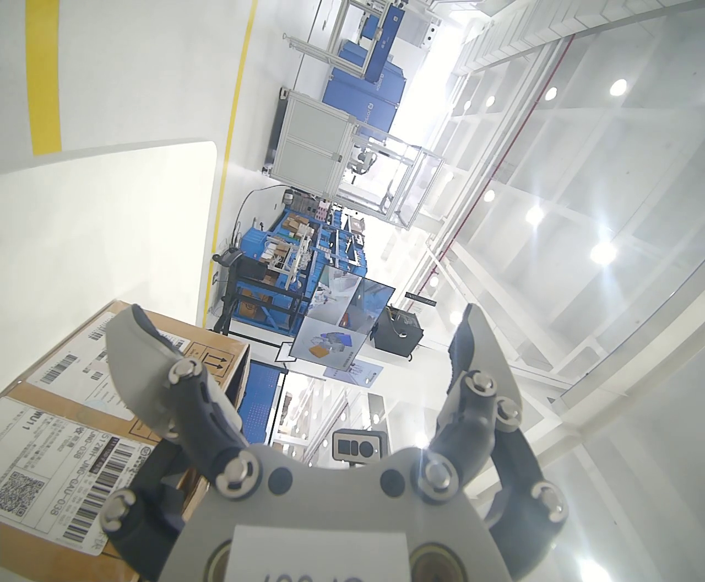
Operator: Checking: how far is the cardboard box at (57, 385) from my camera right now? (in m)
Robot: It's roughly 0.21 meters from the lens.
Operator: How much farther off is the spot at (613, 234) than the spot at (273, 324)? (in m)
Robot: Depth difference is 1.41 meters.
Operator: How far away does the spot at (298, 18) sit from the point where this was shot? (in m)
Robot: Its depth is about 2.39 meters.
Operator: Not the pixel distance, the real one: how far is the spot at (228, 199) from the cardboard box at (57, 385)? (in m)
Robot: 2.47 meters or so.
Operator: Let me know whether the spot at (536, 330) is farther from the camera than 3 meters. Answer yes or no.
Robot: yes
